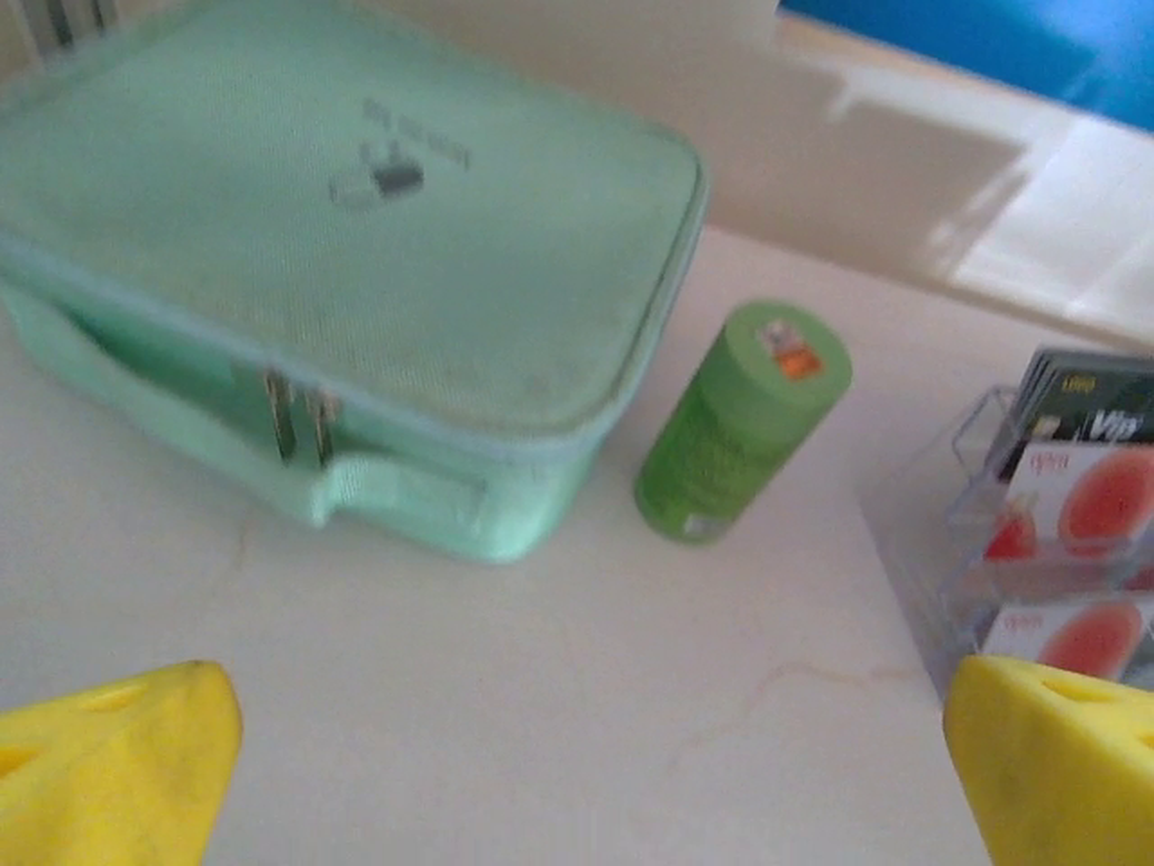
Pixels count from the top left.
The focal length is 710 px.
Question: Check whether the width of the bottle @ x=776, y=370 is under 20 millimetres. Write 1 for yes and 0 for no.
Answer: 0

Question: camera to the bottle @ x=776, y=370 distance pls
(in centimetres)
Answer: ~24.2 centimetres

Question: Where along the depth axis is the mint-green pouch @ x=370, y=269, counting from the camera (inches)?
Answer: ~9.8 inches

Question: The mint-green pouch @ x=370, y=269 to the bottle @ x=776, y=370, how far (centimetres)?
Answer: ~14.6 centimetres

